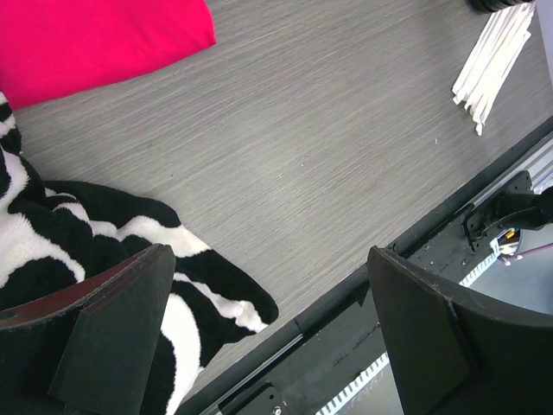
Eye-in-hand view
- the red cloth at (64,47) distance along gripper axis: 22.1 cm
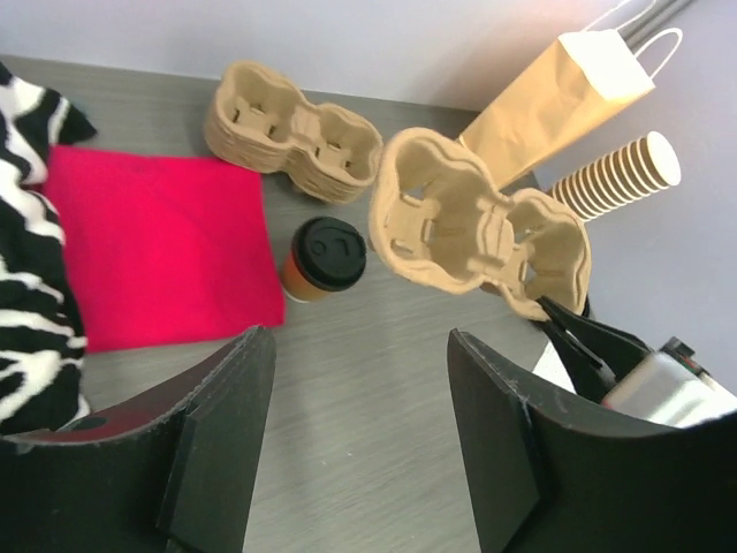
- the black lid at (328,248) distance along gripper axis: 26.1 cm
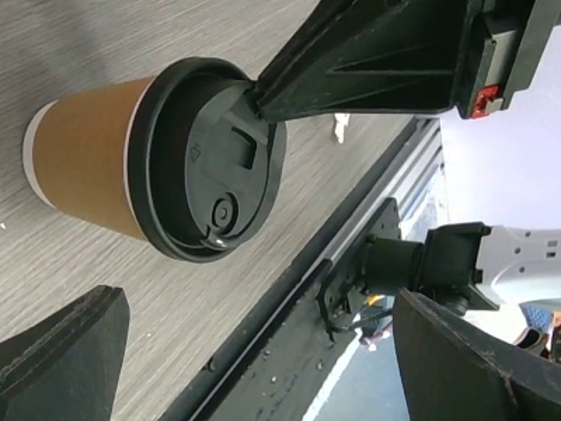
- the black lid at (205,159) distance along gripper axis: 7.7 cm
